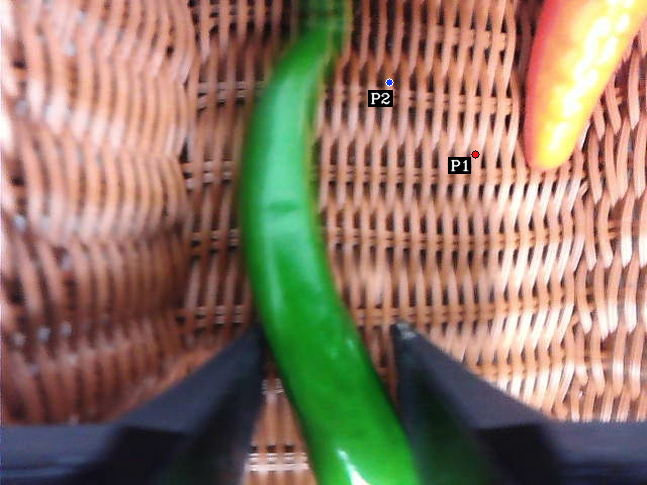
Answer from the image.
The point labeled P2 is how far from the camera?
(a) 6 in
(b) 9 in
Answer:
a
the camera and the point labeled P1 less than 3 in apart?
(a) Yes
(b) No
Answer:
b
